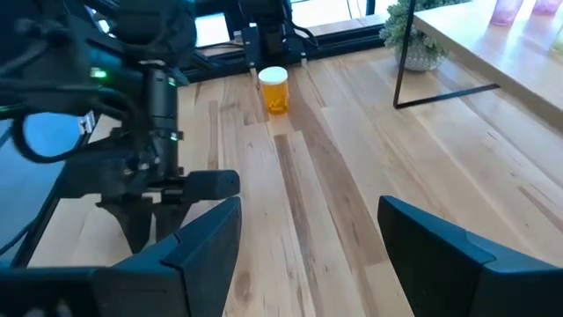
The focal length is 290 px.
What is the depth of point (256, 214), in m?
0.346
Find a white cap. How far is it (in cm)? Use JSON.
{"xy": [273, 76], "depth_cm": 44.8}
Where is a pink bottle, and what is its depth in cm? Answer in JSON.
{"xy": [505, 14], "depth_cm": 30.5}
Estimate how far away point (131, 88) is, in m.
0.236
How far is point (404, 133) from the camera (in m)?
0.418
